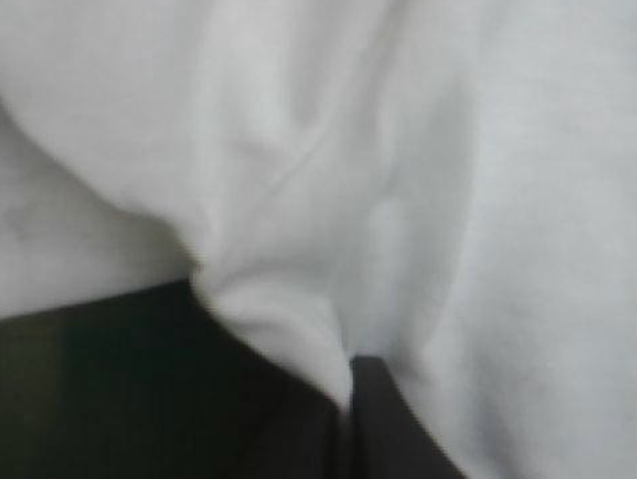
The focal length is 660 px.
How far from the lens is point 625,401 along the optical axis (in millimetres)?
121

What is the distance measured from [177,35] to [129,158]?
2.0 cm

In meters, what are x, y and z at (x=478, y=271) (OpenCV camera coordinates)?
(0.028, 0.006, 0.116)

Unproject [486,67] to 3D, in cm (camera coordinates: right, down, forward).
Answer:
(2.9, -2.9, 11.2)

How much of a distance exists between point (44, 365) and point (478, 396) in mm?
73

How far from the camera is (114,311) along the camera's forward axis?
0.108 metres

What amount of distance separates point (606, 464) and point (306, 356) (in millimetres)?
60

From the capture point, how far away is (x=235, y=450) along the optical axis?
112 mm

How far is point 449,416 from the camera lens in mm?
118

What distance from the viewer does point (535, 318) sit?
0.116 m

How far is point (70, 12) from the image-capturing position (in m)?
0.101

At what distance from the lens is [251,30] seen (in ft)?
0.349

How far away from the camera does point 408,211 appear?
0.113m

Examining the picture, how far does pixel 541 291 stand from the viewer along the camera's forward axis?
11.6cm

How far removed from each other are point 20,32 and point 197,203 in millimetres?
36

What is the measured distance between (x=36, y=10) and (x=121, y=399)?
6.2cm

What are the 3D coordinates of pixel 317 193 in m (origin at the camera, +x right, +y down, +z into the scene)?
(0.000, -0.007, 0.107)

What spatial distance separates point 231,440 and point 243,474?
0.032 metres
